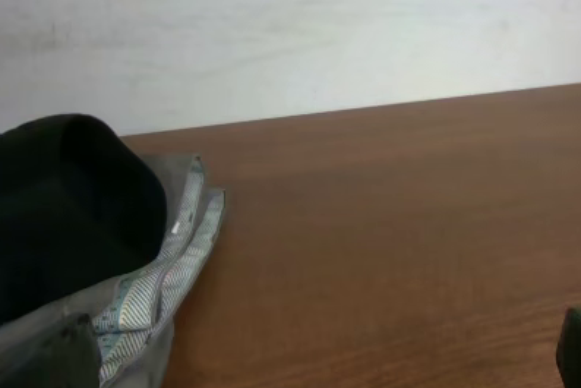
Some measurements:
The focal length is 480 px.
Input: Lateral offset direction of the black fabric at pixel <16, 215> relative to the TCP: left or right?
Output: left
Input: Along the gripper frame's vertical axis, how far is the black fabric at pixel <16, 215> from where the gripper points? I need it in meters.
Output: 0.075 meters down
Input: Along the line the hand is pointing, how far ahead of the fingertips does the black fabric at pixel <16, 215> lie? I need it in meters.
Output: around 0.165 meters
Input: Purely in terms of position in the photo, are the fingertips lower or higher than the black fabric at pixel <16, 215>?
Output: lower
